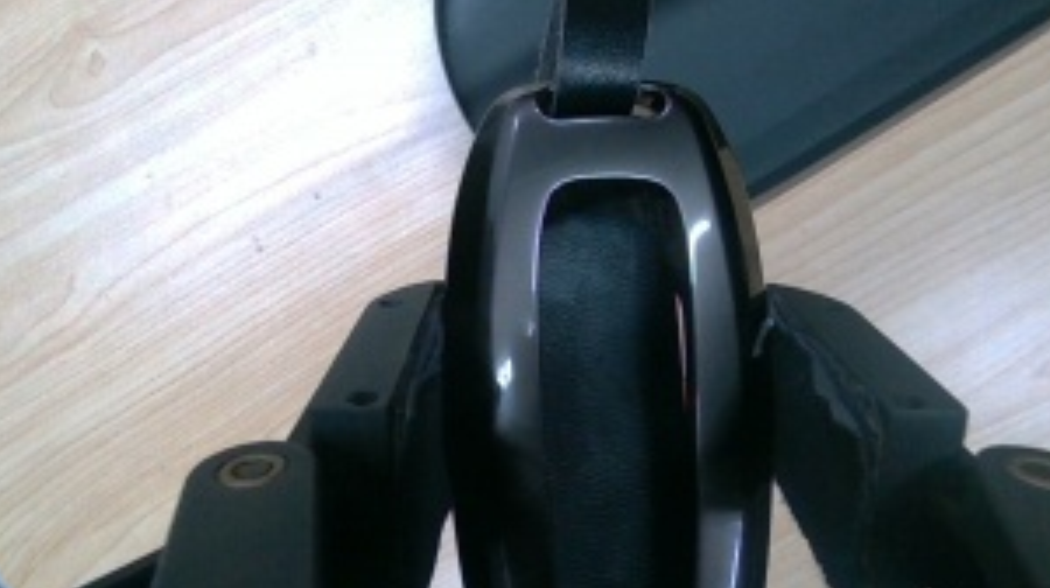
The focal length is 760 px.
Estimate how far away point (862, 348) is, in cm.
9.1
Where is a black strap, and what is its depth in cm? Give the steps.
Location: (600, 15)
Edges: (556, 18), (645, 32)
Size in the image = sqrt((645 - 556)**2 + (32 - 18)**2) = 90 px
Actual size ~ 1.2 cm
Distance from the camera = focal length * actual size / size in the image = 760 * 1.2 / 90 = 10.1 cm
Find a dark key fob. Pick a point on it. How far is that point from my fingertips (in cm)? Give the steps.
Where the fingertips would meet: pixel (624, 370), depth ~ 11.2 cm
Dark key fob: pixel (603, 379), depth ~ 10.1 cm
Ahead = object depth - fingertip depth = 10.1 - 11.2 = -1.1 cm
Right of the fingertips ~ -0.4 cm
Down from the fingertips ~ 0.1 cm
Straight-line distance = sqrt(ahead**2 + right**2 + down**2) = sqrt((-1.1)**2 + (-0.4)**2 + 0.1**2) = 1.2 cm
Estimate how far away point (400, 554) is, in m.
0.083
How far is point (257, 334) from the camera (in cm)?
31.6
